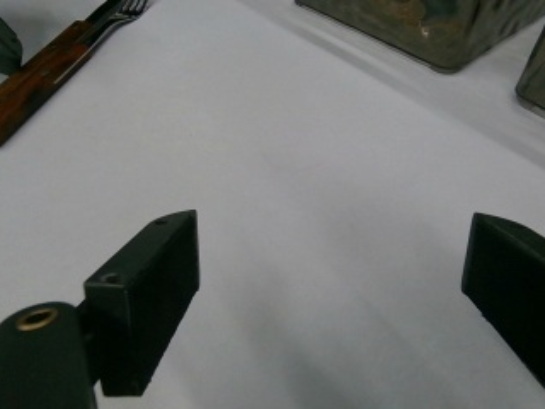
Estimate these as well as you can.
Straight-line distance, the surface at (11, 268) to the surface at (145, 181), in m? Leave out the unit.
0.067
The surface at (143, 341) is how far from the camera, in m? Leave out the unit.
0.070
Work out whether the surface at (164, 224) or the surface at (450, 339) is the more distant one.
surface at (450, 339)
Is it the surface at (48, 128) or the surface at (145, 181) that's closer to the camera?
surface at (145, 181)
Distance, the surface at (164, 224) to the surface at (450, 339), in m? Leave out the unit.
0.100
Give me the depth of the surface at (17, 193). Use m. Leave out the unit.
0.195
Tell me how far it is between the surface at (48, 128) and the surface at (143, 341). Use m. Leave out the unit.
0.203
